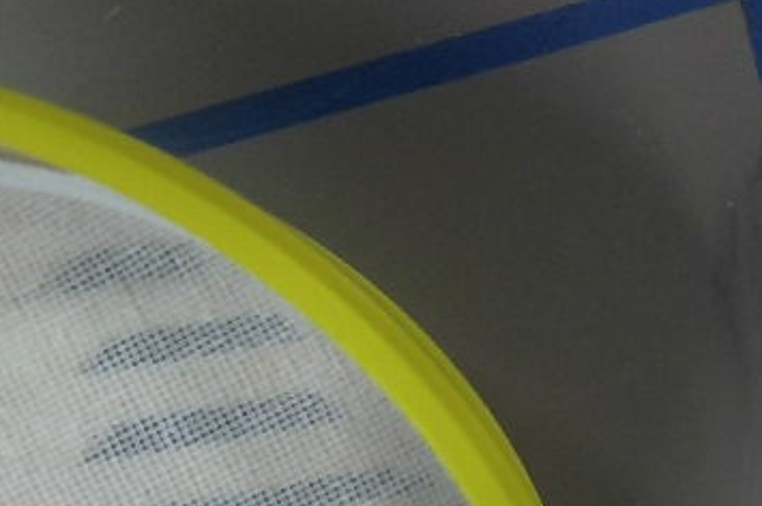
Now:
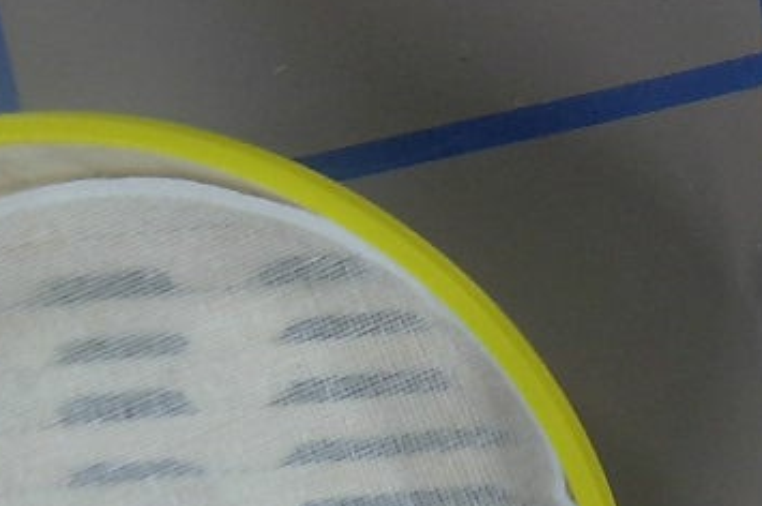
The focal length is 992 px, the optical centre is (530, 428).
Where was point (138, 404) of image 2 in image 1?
out of view
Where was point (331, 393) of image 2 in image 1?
[171, 439]
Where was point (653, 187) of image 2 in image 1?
[596, 138]
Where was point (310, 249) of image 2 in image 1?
[121, 238]
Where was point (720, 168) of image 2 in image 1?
[677, 110]
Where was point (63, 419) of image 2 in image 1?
out of view
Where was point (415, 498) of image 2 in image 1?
out of view
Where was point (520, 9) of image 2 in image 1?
out of view
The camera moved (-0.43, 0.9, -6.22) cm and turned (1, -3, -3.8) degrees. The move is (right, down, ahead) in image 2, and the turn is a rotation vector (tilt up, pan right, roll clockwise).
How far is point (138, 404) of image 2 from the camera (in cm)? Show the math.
Same point in image 1: out of view, so can't triangulate
Estimated depth ~ 22.3 cm
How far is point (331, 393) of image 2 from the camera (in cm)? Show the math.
Same point in image 1: (171, 439)
Lens distortion: small
Without the rotation = (171, 439) rotated by (-1, 3, 3.8) degrees = (228, 434)
Shift in x = 228 - 331 = -103 px
Pixels from centre = 228 - 530 = -302 px
Depth = (focal length * move right - pixels from centre * move ahead) / shift = (992 * (-0.43) - (-302) * (-6.22)) / (-103) = (-426.56 - 1878.44) / (-103) = -2305 / (-103) = 22.4 cm
